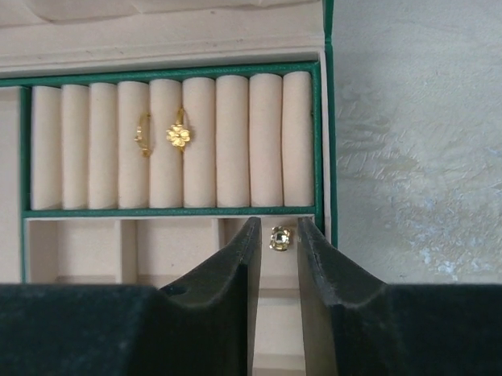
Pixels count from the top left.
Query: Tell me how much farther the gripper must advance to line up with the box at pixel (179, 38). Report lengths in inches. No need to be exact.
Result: 3 inches forward.
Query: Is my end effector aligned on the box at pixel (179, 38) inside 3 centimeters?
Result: no
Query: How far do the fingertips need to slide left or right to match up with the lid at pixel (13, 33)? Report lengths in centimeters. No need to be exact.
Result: Best guess: 13 centimeters left.
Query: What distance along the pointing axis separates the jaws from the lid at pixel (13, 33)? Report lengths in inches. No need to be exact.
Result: 3 inches more.
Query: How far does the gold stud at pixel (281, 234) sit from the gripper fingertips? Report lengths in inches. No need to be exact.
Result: The fingertips are 1 inch from the gold stud at pixel (281, 234).
